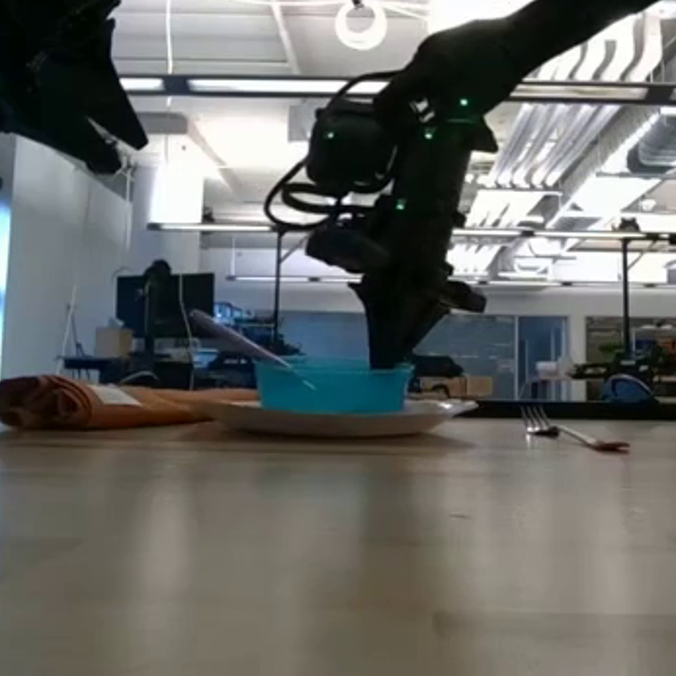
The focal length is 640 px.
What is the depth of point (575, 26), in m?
0.487
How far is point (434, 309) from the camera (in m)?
0.516
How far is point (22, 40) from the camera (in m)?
0.401
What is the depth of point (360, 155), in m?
0.521
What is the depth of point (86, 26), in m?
0.394
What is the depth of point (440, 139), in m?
0.500
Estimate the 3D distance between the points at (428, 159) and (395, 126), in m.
0.050
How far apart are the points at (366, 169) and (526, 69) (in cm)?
15.3
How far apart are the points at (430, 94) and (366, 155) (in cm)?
6.9
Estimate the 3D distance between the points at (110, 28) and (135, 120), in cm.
5.8
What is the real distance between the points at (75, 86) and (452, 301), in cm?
33.7
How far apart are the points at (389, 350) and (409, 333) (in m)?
0.024
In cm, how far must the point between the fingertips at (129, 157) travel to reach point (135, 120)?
3.3
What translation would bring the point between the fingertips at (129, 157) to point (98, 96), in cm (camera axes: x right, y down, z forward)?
-0.2, -2.8, -4.5
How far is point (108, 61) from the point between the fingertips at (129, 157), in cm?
6.7
